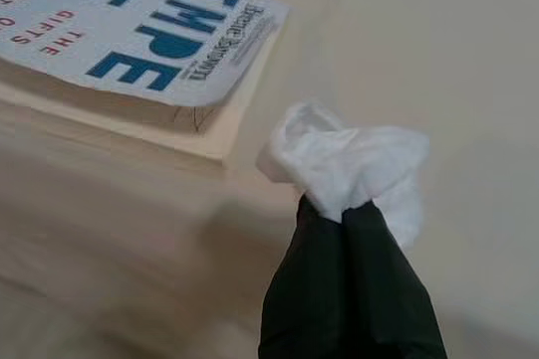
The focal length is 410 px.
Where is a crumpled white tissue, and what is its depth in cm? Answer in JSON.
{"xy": [348, 170], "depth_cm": 8.9}
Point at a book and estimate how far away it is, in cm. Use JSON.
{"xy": [124, 34], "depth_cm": 22.1}
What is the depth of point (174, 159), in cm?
20.7
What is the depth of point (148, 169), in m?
0.205
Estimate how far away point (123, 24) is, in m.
0.227
